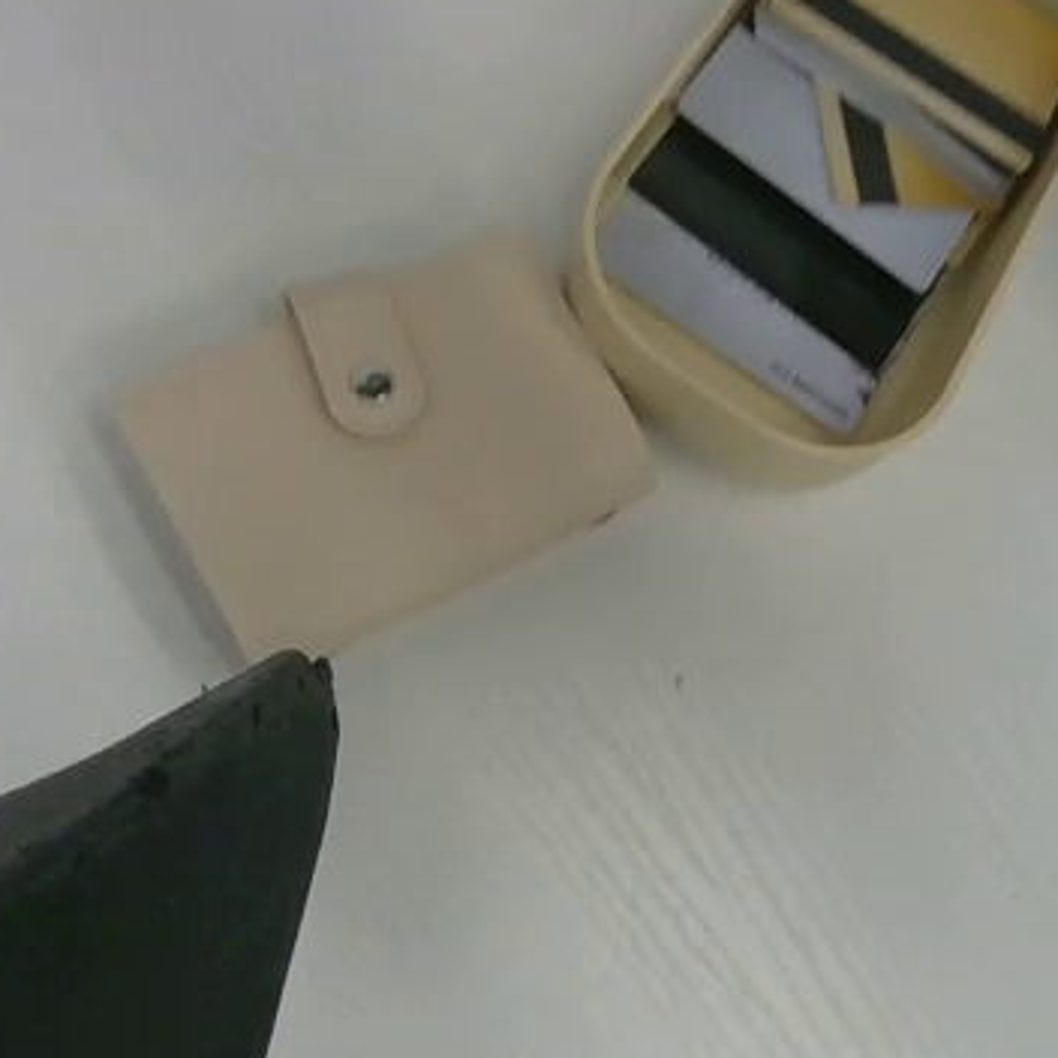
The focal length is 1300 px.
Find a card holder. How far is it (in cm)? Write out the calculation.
Pixel: (386, 440)
Edges: (174, 542), (580, 339)
Span in the image = sqrt((580 - 174)^2 + (542 - 339)^2) = 454 px
Real span: about 10.4 cm
Distance from the camera = focal length * real span / span in the image = 1300 * 10.4 / 454 = 29.8 cm
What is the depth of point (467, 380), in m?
0.307
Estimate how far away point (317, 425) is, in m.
0.295
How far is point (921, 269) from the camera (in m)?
0.361
